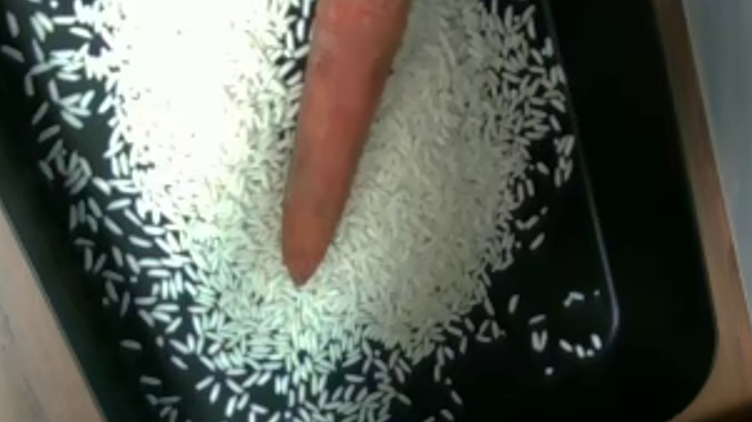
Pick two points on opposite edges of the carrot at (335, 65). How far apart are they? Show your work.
Physical span ≈ 2.3 cm
Opposite edges: (307, 60), (385, 74)
Span in pixels = sqrt((385 - 307)^2 + (74 - 60)^2) = 79 px
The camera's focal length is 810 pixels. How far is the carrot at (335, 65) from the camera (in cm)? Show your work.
Depth = focal length * physical span / span in pixels = 810 * 2.3 / 79 = 23.6 cm
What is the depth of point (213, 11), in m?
0.232
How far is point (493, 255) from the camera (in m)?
0.278
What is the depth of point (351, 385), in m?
0.274
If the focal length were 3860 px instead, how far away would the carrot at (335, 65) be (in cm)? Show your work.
Depth = focal length * physical span / span in pixels = 3860 * 2.3 / 79 = 112.4 cm
